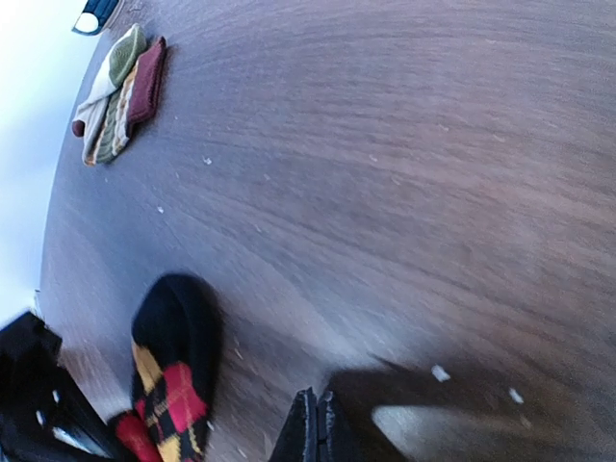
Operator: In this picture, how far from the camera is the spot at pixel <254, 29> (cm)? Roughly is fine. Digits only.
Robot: 15
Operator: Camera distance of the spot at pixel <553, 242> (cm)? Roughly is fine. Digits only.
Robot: 7
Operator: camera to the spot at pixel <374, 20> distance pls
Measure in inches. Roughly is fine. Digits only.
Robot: 4
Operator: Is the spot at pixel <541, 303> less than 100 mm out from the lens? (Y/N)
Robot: Y
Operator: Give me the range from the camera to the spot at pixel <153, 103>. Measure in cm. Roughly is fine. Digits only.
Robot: 20
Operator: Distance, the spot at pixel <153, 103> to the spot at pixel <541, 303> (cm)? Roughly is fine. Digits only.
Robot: 24
